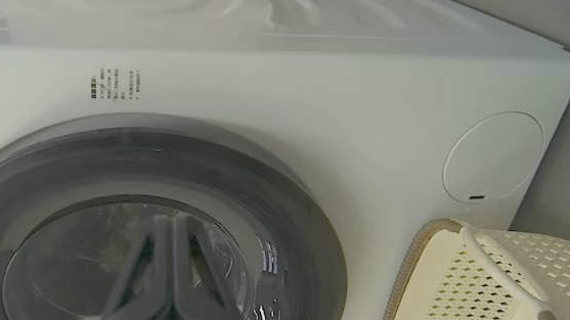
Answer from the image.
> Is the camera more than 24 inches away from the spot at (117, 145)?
no
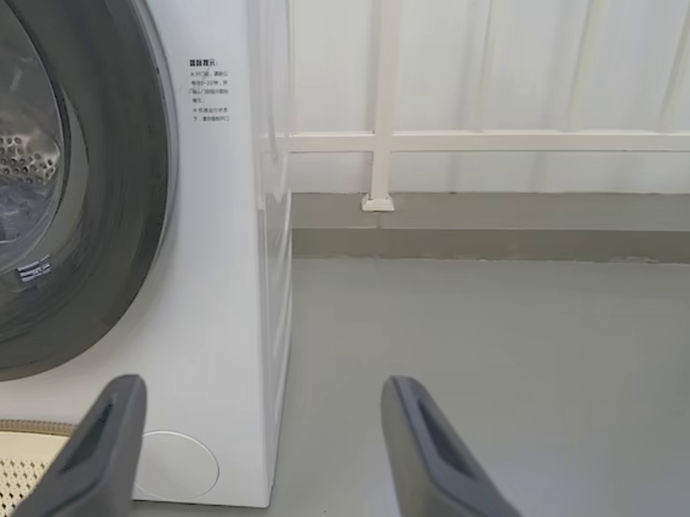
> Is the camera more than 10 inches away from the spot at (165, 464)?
yes
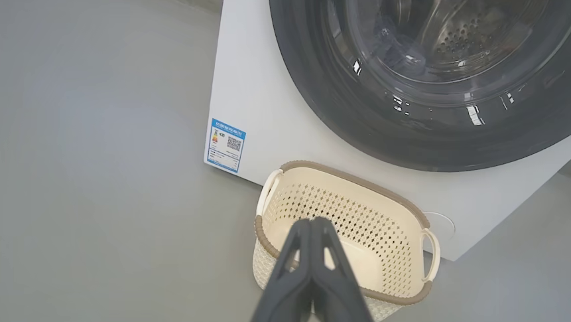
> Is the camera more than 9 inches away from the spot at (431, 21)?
yes
